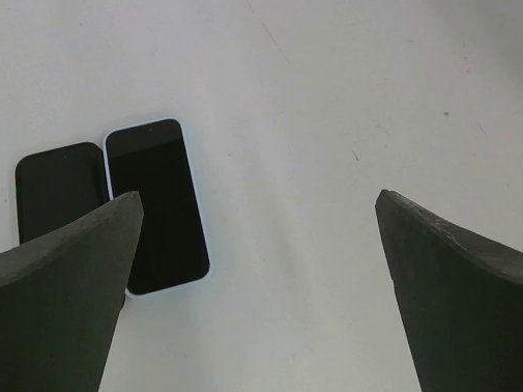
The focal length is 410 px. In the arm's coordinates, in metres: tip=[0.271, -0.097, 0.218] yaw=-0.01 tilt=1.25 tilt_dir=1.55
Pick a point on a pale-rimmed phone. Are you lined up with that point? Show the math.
Pale-rimmed phone: pixel (157, 205)
Spot straight below the gripper: (256, 255)
Offset right in the picture: about -0.084 m
Offset up in the picture: about 0.041 m
Picture right, in the arm's axes = (cos(yaw), sin(yaw)) = (cos(-0.01), sin(-0.01)) = (1.000, -0.010)
Picture up, in the arm's axes = (-sin(yaw), cos(yaw)) = (0.010, 1.000)
Move = offset right * picture right + offset up * picture up = -0.084 * (1.000, -0.010) + 0.041 * (0.010, 1.000) = (-0.084, 0.042) m
Goal = tip + move = (0.271, -0.097) + (-0.084, 0.042) = (0.187, -0.055) m
Distance to move = sqrt((-0.084)^2 + 0.042^2) = 0.094 m
Lined up (within 0.02 m)? 0.094 >= 0.02, so no
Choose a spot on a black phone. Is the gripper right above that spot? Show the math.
Black phone: pixel (59, 190)
Spot straight below the gripper: (256, 255)
Offset right in the picture: about -0.171 m
Offset up in the picture: about 0.054 m
Picture right, in the arm's axes = (cos(yaw), sin(yaw)) = (cos(-0.01), sin(-0.01)) = (1.000, -0.010)
Picture up, in the arm's axes = (-sin(yaw), cos(yaw)) = (0.010, 1.000)
Move = offset right * picture right + offset up * picture up = -0.171 * (1.000, -0.010) + 0.054 * (0.010, 1.000) = (-0.170, 0.056) m
Goal = tip + move = (0.271, -0.097) + (-0.170, 0.056) = (0.101, -0.041) m
Distance to move = sqrt((-0.170)^2 + 0.056^2) = 0.179 m
Lined up (within 0.02 m)? 0.179 >= 0.02, so no
